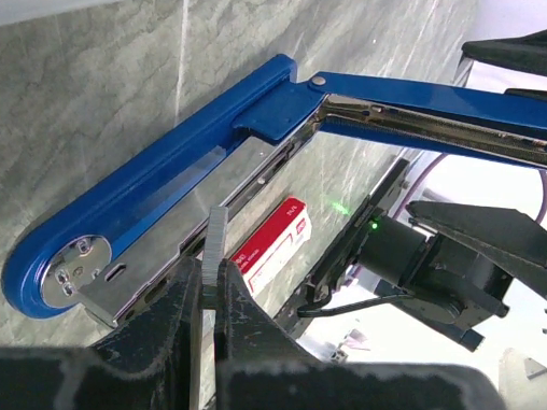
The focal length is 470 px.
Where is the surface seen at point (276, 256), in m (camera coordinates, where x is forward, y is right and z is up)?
(0.289, 0.001, -0.032)

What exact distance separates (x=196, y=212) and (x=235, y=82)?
63 millimetres

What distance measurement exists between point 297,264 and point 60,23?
313mm

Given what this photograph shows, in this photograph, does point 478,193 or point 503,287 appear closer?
point 503,287

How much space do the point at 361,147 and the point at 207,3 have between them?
0.255 m

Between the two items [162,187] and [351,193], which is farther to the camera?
[351,193]

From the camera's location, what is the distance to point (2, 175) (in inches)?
4.75

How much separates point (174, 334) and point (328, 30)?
0.203 m

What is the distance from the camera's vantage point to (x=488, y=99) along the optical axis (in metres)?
0.204

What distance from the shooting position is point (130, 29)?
135 millimetres

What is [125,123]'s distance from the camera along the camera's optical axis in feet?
0.497

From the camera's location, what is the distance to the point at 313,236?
405mm

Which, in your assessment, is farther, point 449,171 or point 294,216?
point 449,171

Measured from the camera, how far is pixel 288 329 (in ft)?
1.548

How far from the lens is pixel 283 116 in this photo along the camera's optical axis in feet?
0.642

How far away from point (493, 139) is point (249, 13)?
11.4cm

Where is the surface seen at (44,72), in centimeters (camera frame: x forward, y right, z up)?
(11.7, -6.0, 3.5)

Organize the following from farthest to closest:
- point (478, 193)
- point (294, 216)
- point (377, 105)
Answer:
point (478, 193) > point (294, 216) > point (377, 105)

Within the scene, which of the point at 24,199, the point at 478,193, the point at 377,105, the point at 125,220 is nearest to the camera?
the point at 24,199

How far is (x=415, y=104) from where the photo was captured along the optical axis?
0.202 metres

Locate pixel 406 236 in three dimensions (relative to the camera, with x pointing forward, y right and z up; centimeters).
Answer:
(49.1, 13.6, -3.2)

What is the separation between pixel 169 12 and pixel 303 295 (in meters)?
0.354

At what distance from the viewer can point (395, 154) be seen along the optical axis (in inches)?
20.53
